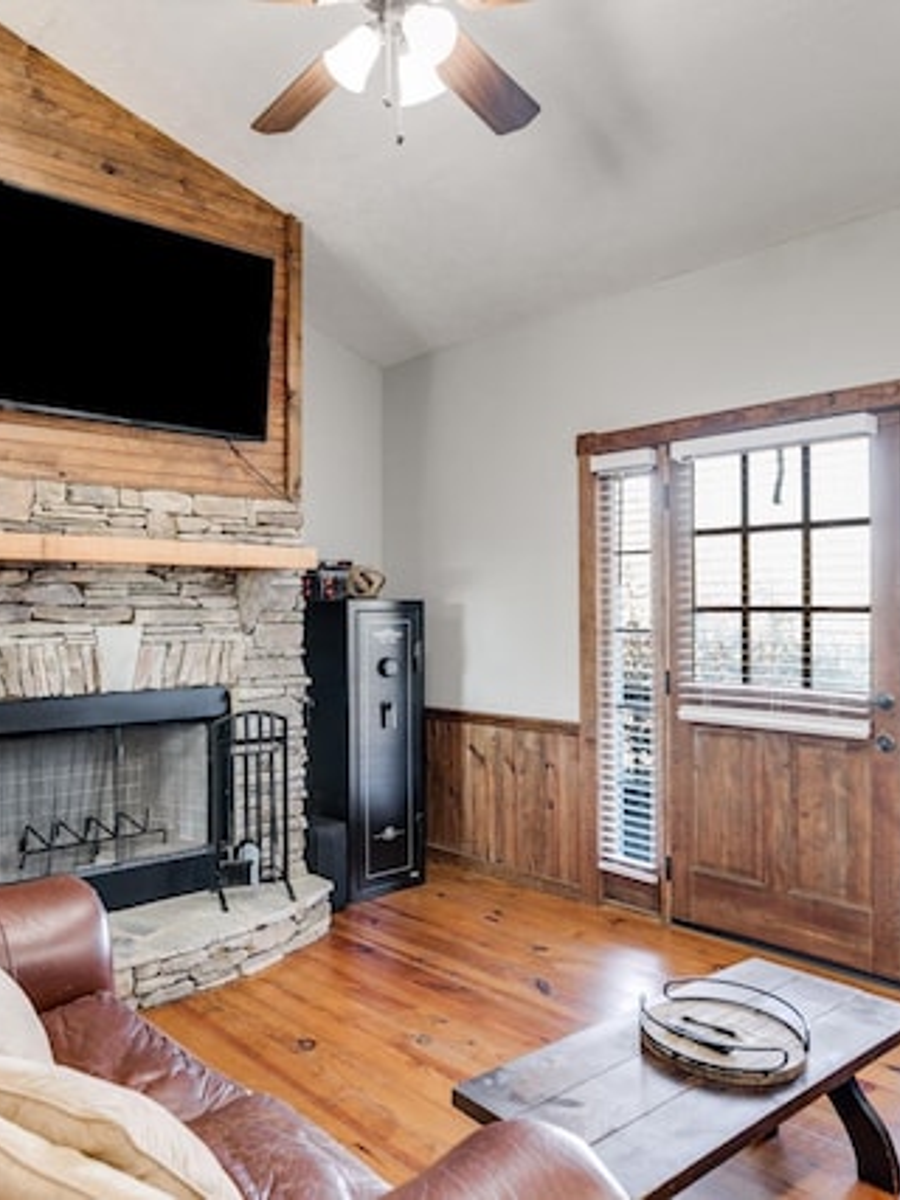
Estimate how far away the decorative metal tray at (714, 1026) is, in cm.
210.7
